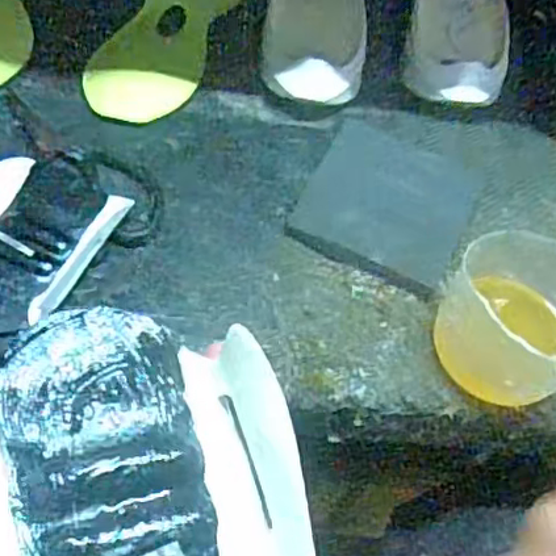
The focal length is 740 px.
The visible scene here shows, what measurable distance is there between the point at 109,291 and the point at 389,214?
21.6 cm

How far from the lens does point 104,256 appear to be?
52.9 cm

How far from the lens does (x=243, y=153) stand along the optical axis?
0.603 meters

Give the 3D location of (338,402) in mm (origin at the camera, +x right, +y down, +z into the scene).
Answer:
(40, 82, 484)

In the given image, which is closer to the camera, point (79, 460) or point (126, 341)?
point (79, 460)

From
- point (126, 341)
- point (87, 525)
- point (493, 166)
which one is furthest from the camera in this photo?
point (493, 166)

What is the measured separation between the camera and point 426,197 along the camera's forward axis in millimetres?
578

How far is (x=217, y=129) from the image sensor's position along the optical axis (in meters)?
0.617

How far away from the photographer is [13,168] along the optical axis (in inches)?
21.33

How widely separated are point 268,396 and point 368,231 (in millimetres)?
330

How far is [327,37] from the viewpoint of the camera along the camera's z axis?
659 mm

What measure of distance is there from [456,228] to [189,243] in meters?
0.199

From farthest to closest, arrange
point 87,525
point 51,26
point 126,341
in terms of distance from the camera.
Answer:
point 51,26 > point 126,341 > point 87,525

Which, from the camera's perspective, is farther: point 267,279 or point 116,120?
point 116,120

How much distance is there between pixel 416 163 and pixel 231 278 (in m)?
0.177

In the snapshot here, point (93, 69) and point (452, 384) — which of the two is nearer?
point (452, 384)

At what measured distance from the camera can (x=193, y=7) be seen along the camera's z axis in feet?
2.220

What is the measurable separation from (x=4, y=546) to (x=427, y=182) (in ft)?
1.479

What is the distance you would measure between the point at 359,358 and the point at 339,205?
13.0 cm

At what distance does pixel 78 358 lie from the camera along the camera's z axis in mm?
249

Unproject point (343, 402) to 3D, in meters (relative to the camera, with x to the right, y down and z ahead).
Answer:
(0.043, 0.082, 0.485)

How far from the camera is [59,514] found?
0.721ft

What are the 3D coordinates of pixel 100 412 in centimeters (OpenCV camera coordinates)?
(-5.8, 4.4, 24.1)
